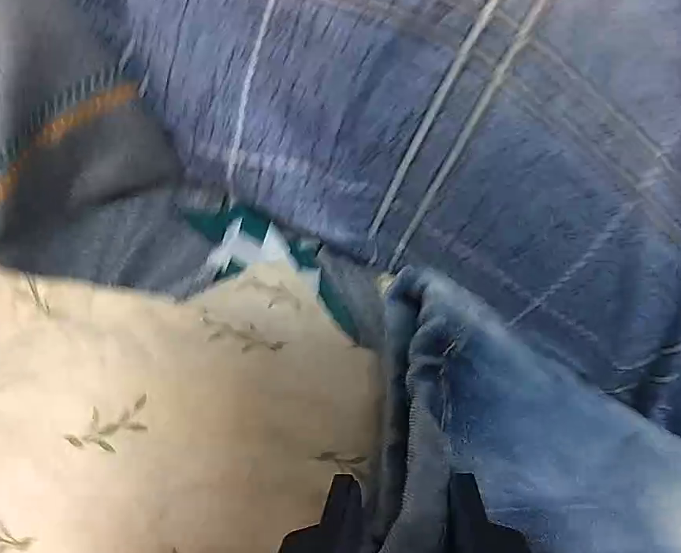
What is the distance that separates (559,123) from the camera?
0.612ft

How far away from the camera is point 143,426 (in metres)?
0.13

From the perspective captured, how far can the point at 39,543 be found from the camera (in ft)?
0.35

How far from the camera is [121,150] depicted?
0.18 m

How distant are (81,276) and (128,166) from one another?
0.06 meters

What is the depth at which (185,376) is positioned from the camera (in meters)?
0.14

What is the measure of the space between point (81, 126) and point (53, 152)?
0.01 metres

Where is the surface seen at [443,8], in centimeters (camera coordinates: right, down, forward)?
(3.8, -11.3, 17.7)

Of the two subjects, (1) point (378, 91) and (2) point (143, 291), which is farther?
(1) point (378, 91)

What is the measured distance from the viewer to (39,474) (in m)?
0.12

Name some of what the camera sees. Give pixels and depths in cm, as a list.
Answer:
- blue plaid blanket (555,103): 18.3 cm
- cream sheet (121,442): 12.9 cm

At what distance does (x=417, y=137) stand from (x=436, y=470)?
149 millimetres

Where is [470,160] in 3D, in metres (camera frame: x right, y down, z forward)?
(0.056, -0.054, 0.210)

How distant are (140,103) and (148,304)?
3.78 inches

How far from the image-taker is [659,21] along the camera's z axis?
150 mm

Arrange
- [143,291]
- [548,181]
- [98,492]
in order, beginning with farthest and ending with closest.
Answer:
[548,181], [143,291], [98,492]

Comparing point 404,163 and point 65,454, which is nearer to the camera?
point 65,454

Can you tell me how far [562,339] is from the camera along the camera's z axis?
240 mm
